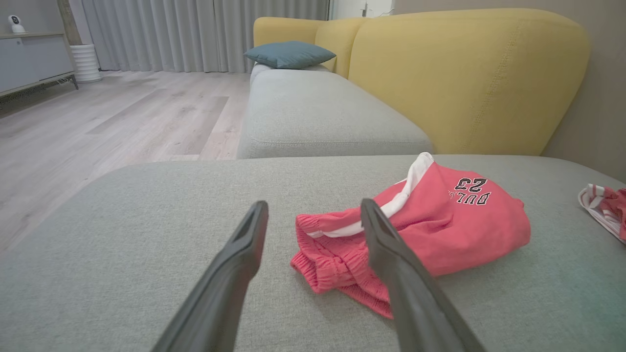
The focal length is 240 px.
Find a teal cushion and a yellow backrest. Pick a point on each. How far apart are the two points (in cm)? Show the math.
Teal cushion: at (292, 54), depth: about 154.5 cm
Yellow backrest: at (477, 70), depth: about 59.2 cm
Offset across the image: about 78.8 cm
Depth offset = 154.5 - 59.2 = 95.3 cm
Total distance = sqrt(offset across the image^2 + depth offset^2) = sqrt(78.8^2 + 95.3^2) = 123.7 cm
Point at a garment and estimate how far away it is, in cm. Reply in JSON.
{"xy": [459, 220], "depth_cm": 26.1}
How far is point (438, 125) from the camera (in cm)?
72.7
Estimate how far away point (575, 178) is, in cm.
45.1
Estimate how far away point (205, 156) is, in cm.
121.9
